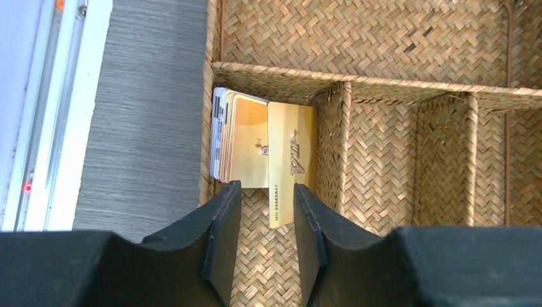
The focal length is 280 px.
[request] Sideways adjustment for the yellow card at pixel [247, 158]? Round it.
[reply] 1 cm to the left
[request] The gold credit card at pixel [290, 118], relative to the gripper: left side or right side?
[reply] Right
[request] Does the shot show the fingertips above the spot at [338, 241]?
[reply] Yes
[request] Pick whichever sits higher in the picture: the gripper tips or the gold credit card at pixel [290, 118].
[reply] The gold credit card at pixel [290, 118]
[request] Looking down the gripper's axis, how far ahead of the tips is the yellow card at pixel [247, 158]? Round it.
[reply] About 2 cm
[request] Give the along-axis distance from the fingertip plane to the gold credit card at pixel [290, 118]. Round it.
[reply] About 6 cm
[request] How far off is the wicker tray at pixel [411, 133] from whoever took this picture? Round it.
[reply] About 23 cm
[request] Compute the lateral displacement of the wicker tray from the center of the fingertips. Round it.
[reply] 12 cm to the right
